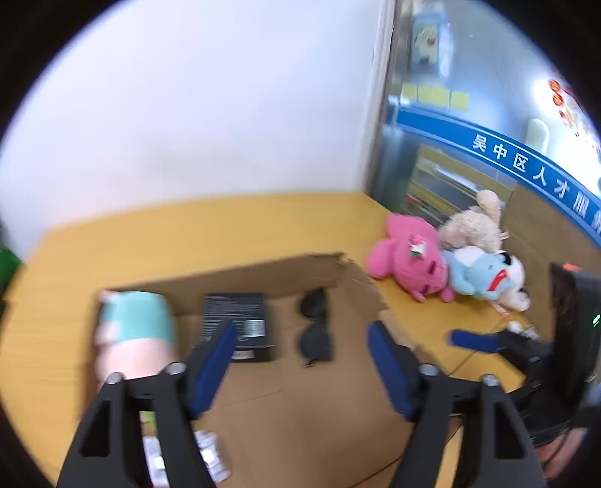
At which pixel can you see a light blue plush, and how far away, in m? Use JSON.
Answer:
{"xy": [485, 276], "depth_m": 0.384}

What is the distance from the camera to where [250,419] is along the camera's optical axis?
0.231 meters

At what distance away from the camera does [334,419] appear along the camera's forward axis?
0.798 ft

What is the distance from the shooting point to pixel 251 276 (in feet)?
1.202

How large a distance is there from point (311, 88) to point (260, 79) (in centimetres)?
18.0

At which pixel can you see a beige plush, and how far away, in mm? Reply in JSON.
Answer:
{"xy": [473, 225], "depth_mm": 430}

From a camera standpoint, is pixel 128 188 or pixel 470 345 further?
pixel 128 188

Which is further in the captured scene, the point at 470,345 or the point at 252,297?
the point at 252,297

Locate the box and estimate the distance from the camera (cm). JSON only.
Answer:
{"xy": [263, 274], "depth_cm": 37.4}

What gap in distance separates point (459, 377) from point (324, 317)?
10.88 inches

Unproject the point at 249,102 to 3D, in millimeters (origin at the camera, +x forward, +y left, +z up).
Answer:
(597, 166, 498)

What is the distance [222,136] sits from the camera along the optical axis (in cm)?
63.4

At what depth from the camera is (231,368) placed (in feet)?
0.937

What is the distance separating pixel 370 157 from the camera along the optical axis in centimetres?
87.8

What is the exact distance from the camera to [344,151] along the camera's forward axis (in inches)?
32.90

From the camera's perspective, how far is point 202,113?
560 mm

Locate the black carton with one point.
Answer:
(240, 323)

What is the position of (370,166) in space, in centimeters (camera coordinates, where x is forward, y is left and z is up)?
(89.7, -29.3, 39.6)

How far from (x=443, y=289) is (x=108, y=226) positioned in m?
0.949

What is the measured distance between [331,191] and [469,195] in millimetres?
544

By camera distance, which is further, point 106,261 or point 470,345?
point 106,261
